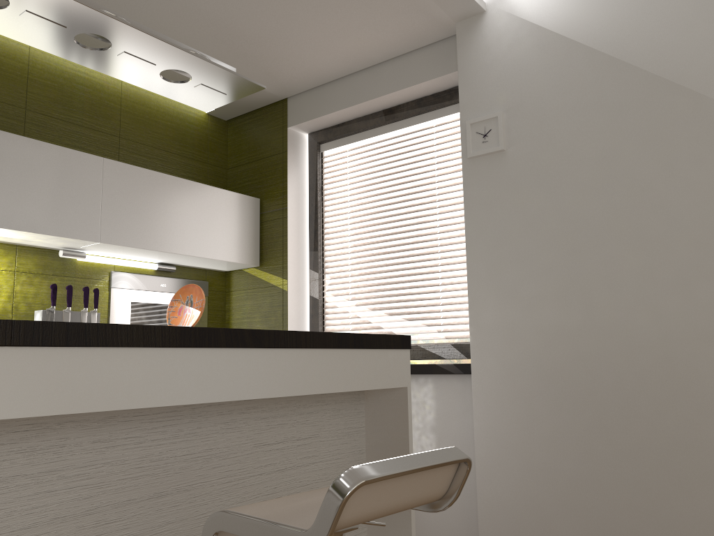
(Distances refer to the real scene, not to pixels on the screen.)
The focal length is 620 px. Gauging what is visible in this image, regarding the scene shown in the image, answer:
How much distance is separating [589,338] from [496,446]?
62 cm

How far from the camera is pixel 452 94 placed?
331 centimetres

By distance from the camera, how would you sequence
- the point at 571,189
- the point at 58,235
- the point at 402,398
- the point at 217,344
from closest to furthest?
the point at 217,344 < the point at 402,398 < the point at 571,189 < the point at 58,235

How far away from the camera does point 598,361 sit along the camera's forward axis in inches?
96.4

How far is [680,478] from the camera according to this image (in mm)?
2233

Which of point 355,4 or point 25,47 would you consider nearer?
point 355,4

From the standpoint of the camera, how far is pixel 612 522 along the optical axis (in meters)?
2.35

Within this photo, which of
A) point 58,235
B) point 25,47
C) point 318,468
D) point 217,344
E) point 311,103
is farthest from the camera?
point 311,103

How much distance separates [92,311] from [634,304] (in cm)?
253

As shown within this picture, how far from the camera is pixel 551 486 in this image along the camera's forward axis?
251 cm

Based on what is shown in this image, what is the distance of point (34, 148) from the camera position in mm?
2808

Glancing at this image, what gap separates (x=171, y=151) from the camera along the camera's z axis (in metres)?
3.81

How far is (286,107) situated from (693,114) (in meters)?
2.34

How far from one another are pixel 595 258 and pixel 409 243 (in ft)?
3.75

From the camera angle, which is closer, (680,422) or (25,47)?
(680,422)

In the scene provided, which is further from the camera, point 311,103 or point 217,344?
point 311,103

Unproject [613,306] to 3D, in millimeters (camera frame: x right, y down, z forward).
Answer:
(1010, 150, 2438)

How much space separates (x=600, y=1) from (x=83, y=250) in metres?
2.71

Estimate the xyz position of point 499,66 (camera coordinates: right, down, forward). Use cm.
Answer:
(66, -93, 286)

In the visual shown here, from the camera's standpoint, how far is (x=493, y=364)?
107 inches

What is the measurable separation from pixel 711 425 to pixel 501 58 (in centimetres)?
176

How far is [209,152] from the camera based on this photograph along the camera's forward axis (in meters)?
4.05

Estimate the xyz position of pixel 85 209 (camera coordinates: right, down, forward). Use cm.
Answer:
(-130, -28, 297)
